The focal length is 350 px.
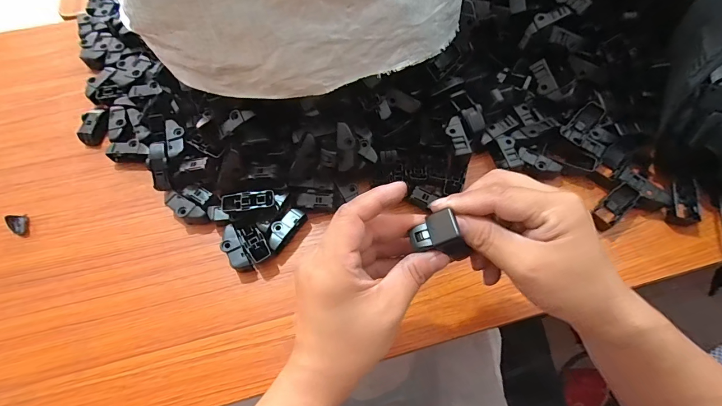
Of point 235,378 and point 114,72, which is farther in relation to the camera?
point 114,72

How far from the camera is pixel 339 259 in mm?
191

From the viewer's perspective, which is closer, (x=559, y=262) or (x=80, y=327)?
(x=559, y=262)

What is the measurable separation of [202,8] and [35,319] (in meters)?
0.305

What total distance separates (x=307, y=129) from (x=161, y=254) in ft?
0.606

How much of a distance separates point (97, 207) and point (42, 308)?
0.102 meters

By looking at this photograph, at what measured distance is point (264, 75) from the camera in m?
0.293

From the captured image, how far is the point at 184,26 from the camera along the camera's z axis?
10.56 inches

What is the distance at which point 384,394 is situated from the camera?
582 millimetres

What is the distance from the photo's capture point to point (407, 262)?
0.711ft

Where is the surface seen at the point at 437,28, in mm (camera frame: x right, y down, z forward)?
(69, -157, 319)

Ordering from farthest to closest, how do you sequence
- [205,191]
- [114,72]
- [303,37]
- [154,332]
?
[114,72] → [205,191] → [154,332] → [303,37]

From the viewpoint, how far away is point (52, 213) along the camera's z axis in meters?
0.357

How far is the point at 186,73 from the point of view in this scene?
0.314m

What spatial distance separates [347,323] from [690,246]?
354 mm

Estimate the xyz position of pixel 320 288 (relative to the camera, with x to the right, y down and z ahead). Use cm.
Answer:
(-2.2, 4.6, 19.2)

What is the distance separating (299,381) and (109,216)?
0.281 metres

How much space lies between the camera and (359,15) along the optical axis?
0.272 metres

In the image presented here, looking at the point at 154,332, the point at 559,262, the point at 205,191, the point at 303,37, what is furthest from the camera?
the point at 205,191

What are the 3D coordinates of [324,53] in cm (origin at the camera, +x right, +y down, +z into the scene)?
(-3.0, -12.1, 28.6)

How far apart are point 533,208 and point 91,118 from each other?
1.452ft

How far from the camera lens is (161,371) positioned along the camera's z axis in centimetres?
29.1

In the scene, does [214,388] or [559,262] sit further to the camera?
[214,388]
